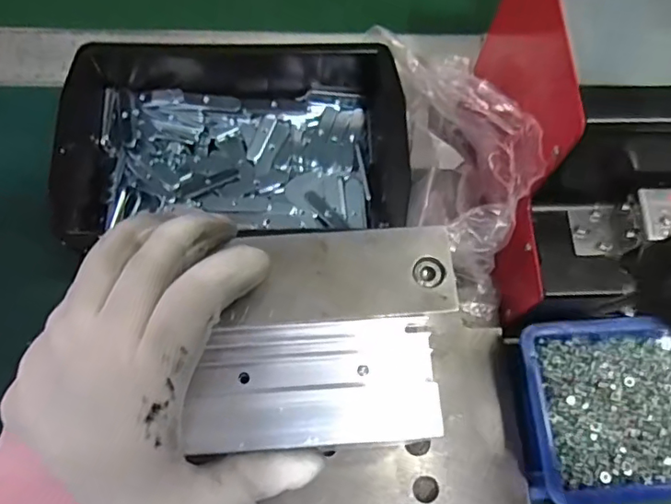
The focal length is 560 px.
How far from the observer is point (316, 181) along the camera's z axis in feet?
1.257

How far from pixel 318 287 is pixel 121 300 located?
79mm

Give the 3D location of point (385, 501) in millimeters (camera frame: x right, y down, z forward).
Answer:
(28, 139, 301)

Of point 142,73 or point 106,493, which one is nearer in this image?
point 106,493

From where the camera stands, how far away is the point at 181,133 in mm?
393

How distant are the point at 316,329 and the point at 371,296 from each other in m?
0.028

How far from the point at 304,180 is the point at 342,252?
14.9 cm

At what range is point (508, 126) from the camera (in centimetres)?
29.6

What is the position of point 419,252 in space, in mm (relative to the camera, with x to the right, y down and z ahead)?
(37, 1, 247)

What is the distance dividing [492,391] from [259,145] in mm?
226

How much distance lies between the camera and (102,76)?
14.60 inches

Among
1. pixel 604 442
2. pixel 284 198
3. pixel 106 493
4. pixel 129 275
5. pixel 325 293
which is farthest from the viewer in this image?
pixel 284 198

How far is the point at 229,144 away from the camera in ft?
1.309

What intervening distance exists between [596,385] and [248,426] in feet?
0.695

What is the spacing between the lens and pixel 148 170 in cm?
37.5

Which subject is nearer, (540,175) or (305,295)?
(305,295)

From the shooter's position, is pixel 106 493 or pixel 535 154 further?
pixel 535 154

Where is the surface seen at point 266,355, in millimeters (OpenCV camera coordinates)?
(-29, 44, 230)

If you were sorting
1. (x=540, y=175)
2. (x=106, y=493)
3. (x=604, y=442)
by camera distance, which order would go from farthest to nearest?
(x=604, y=442) > (x=540, y=175) > (x=106, y=493)

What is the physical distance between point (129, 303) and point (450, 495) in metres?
0.207

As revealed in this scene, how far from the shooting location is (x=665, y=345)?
331mm

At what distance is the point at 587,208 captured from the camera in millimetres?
308

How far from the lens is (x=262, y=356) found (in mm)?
230
